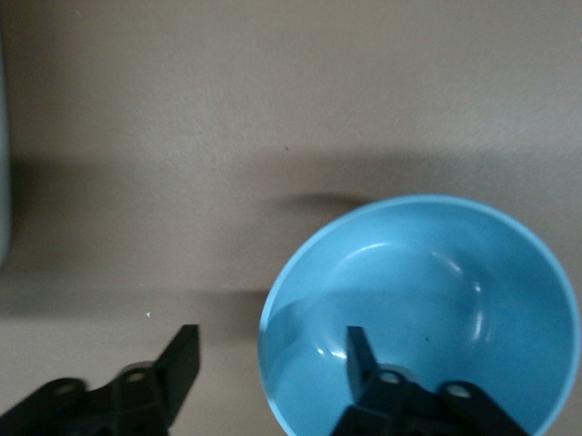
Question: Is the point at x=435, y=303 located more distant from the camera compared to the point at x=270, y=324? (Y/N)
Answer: Y

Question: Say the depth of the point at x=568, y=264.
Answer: 19.9 cm

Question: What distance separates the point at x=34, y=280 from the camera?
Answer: 19.8 cm

